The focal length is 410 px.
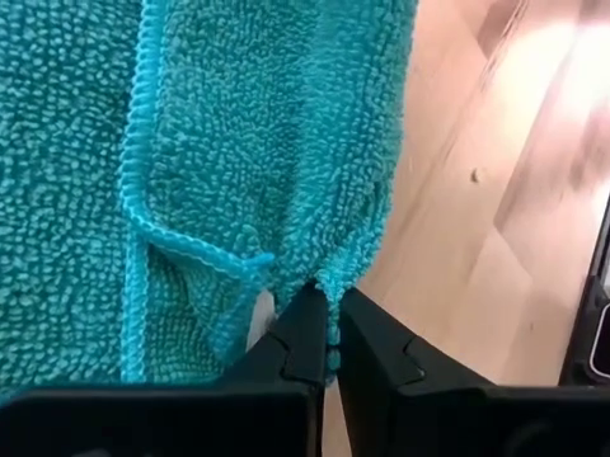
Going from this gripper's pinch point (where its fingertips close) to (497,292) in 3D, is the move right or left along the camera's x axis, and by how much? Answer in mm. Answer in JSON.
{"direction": "right", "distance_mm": 72}

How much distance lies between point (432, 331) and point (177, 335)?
0.297 feet

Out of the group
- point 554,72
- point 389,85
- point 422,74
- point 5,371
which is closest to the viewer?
point 5,371

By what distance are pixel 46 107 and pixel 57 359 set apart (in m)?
0.053

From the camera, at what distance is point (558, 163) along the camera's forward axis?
0.216 m

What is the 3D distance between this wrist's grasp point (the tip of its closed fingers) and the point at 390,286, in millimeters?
31

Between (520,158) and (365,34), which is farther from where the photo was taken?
(520,158)

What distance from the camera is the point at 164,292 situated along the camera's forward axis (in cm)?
9.6

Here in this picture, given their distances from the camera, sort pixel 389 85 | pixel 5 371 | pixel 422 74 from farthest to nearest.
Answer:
pixel 422 74 → pixel 389 85 → pixel 5 371

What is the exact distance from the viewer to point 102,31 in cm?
9.0

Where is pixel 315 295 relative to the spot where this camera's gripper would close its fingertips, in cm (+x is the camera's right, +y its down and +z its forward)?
(-0.6, -0.5, -1.4)

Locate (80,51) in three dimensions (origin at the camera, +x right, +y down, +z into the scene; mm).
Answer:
(-49, -39, 88)

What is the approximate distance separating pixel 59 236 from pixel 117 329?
24mm

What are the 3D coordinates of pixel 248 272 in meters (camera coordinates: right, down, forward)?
(-0.014, 0.011, 0.102)

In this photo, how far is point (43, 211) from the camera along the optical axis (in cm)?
8.4

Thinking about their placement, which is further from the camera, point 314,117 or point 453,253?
point 453,253

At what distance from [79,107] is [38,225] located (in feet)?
0.088

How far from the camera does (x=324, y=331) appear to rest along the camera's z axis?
3.00 inches

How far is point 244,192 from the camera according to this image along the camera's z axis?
0.108 metres

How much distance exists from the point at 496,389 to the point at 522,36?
0.697ft

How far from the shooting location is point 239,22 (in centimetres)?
11.0

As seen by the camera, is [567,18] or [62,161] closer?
[62,161]

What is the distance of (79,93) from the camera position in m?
0.088

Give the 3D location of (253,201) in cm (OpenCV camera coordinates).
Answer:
(-1.4, -0.7, 10.9)

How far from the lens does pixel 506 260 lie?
178 millimetres

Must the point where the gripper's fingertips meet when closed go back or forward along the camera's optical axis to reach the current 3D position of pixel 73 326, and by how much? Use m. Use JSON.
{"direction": "back", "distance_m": 0.024}

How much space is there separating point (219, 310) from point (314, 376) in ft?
0.153
